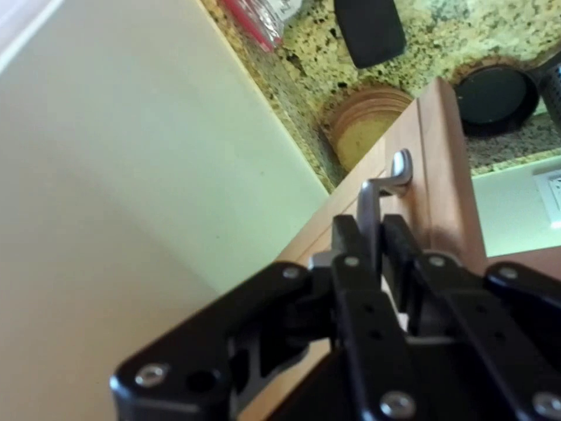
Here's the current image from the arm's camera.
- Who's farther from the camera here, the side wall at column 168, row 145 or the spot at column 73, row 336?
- The side wall at column 168, row 145.
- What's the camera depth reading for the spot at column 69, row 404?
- 32.6 cm.
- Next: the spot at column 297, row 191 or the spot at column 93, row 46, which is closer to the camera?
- The spot at column 93, row 46.
